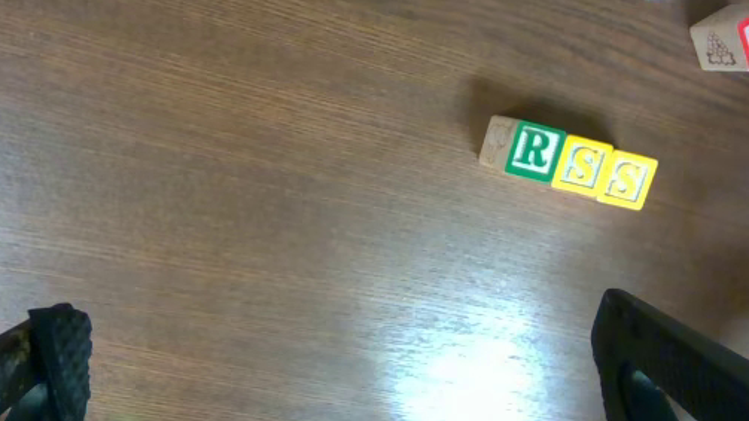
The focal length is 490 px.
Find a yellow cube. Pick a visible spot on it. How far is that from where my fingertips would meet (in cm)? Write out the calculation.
Where the fingertips would meet: pixel (320, 329), depth ≈ 9.5 cm
Yellow cube: pixel (629, 170), depth ≈ 27.0 cm
Ahead = object depth - fingertip depth = 27.0 - 9.5 = 17.5 cm
Right of the fingertips ≈ 17.1 cm
Down from the fingertips ≈ -2.7 cm
Straight-line distance = √(ahead² + right² + down²) = √(17.5² + 17.1² + (-2.7)²) = 24.6 cm
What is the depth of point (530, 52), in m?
0.282
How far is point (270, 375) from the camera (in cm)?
29.9
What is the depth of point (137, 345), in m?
0.283
